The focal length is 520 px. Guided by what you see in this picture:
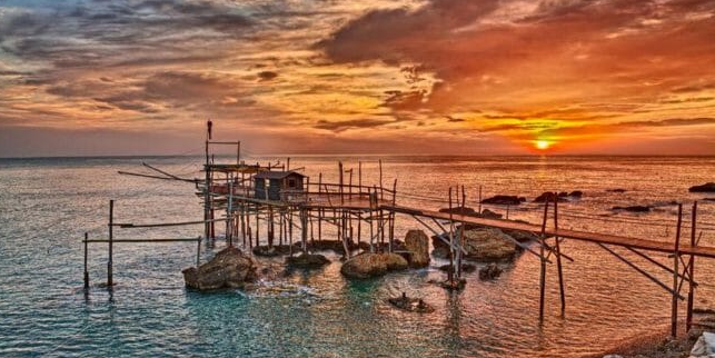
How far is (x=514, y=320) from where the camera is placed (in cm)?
2371

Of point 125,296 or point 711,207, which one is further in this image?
point 711,207

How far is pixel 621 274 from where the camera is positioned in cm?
3201

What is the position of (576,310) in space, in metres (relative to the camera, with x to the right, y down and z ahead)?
(10.50, 6.32, 25.13)

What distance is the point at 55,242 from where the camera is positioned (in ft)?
140

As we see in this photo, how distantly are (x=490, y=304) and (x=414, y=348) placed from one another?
6.97 m

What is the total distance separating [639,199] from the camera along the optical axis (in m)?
78.4

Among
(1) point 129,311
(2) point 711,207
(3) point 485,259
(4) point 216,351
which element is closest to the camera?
(4) point 216,351

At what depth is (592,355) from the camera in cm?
1943

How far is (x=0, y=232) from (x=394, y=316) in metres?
41.0

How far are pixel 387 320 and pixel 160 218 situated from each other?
44155mm

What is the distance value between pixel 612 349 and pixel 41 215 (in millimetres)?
62115

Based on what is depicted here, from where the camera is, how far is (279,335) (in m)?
22.1

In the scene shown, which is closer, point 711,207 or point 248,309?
point 248,309

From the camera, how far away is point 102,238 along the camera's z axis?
148 feet

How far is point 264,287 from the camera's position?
2898 cm

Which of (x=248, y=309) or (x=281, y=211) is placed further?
(x=281, y=211)

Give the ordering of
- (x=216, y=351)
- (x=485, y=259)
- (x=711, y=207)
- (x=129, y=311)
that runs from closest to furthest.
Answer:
(x=216, y=351), (x=129, y=311), (x=485, y=259), (x=711, y=207)

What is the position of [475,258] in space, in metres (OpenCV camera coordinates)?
(8.08, 5.46, 35.89)

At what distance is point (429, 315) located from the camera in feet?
80.3

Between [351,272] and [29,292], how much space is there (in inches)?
694

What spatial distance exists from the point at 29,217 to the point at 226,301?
144 feet

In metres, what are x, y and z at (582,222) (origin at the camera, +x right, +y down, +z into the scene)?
(23.33, 4.57, 54.45)
